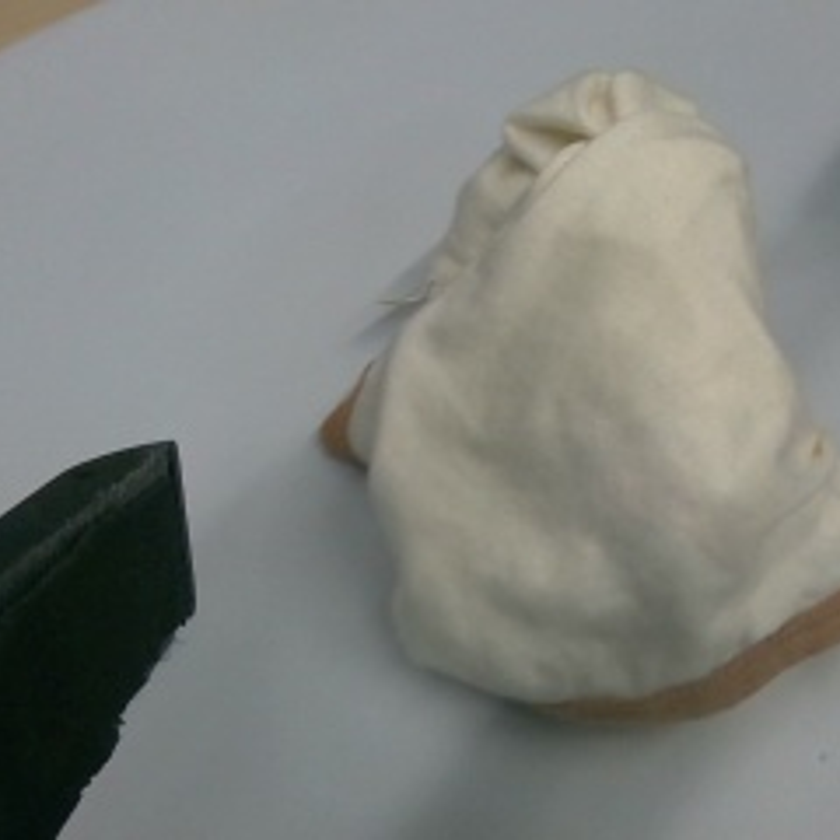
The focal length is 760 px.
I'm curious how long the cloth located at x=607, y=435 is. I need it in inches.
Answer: Maybe 5 in.
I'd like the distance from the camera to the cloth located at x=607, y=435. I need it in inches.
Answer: Roughly 6 in from the viewpoint.
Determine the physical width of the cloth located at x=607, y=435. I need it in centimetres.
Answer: I'd estimate 9 cm.
